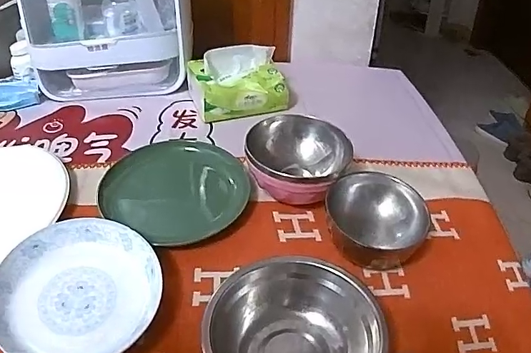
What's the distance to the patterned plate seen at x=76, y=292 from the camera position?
42.4 centimeters.

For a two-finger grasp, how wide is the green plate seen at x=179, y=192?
17.8 centimeters.

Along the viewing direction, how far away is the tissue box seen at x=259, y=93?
59.9 centimeters.

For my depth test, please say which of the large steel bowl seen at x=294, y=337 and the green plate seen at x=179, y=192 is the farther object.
The green plate.

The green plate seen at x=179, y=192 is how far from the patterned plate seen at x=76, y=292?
17.4 centimeters.

